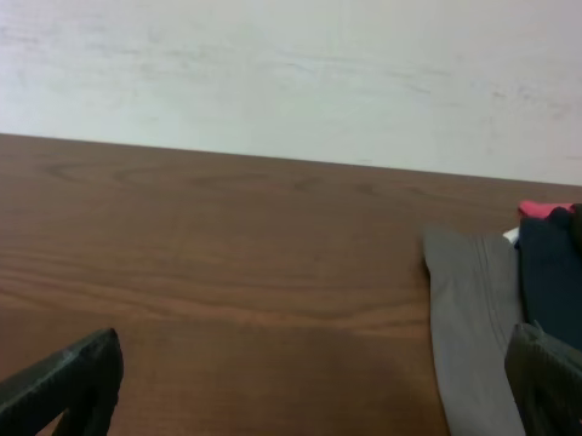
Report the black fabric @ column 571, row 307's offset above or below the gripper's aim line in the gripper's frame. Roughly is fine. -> down 13 centimetres
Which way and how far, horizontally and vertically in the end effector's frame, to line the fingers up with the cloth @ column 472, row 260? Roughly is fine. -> right 16 centimetres, down 13 centimetres
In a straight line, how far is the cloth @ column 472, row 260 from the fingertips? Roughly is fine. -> 33 centimetres
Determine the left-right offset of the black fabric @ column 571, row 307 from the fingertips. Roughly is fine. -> right 21 centimetres
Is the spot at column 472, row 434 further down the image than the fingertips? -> yes
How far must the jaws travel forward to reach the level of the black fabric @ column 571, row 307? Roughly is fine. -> 19 centimetres
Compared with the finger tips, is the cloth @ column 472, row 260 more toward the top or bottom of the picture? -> top
